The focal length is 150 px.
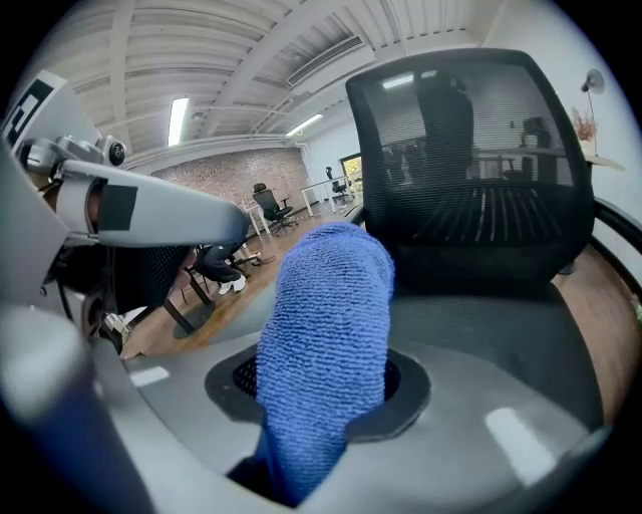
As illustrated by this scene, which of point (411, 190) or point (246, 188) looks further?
point (246, 188)

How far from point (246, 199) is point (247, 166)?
0.99m

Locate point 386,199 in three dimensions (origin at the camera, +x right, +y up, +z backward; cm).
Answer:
(12.2, 9.5, -24.6)

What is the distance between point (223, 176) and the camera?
320.3cm

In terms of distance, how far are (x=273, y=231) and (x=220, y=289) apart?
7.282 feet

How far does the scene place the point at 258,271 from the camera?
182.4 cm

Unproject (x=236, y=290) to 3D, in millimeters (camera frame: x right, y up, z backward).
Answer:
(-884, -410, -1513)

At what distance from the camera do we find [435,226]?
0.23 meters

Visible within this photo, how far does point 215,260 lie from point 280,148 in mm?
4895

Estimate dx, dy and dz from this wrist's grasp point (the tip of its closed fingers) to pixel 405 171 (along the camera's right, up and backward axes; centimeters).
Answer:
(16.0, 19.5, -11.6)

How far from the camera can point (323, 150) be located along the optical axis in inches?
186.74

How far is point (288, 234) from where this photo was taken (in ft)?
9.87

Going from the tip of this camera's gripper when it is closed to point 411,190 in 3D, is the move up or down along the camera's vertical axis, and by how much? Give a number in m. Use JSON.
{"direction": "up", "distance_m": 0.160}

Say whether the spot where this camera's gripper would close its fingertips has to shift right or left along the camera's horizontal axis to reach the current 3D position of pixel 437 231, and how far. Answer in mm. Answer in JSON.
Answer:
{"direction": "right", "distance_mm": 223}

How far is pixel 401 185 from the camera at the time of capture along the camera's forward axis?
0.23 metres

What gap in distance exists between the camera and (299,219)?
13.440ft

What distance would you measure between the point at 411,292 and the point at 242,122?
4598 mm

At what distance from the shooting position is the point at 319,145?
469.5cm

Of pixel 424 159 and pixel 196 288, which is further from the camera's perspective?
pixel 196 288

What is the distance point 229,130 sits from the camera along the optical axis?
9.281 feet

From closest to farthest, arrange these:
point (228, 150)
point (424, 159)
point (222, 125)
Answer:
point (424, 159) → point (222, 125) → point (228, 150)

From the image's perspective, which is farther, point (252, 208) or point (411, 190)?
point (252, 208)

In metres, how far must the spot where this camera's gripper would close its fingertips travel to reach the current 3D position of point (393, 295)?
0.28

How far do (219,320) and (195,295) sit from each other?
3.335 feet

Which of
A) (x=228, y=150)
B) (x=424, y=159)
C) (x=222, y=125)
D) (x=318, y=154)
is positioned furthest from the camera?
(x=318, y=154)

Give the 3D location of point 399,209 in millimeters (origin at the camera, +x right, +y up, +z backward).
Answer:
(144, 77, -241)

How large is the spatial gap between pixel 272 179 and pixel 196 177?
2.23 metres
